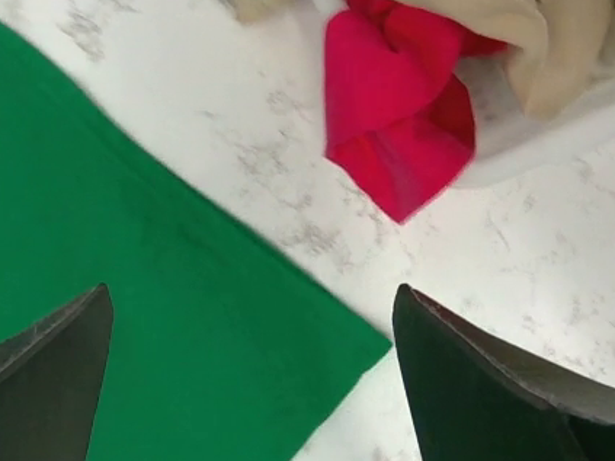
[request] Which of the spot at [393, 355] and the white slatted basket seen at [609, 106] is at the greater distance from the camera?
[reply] When the spot at [393, 355] and the white slatted basket seen at [609, 106] are compared by camera distance, the farther is the spot at [393, 355].
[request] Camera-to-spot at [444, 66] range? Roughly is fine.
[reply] The spot at [444, 66] lies at roughly 29 centimeters from the camera.
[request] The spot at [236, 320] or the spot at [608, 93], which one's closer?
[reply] Between the spot at [608, 93] and the spot at [236, 320], the one closer to the camera is the spot at [608, 93].
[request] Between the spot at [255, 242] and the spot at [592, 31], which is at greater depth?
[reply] Of the spot at [255, 242] and the spot at [592, 31], the more distant from the viewpoint is the spot at [255, 242].
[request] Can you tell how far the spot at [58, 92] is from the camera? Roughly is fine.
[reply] The camera sees the spot at [58, 92] at a depth of 43 centimeters.
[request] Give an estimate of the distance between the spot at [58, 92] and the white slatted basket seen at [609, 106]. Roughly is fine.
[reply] The vector from the spot at [58, 92] to the white slatted basket seen at [609, 106] has a length of 38 centimeters.
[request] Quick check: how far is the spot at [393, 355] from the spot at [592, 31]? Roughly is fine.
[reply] The real-world distance between the spot at [393, 355] and the spot at [592, 31] is approximately 22 centimeters.
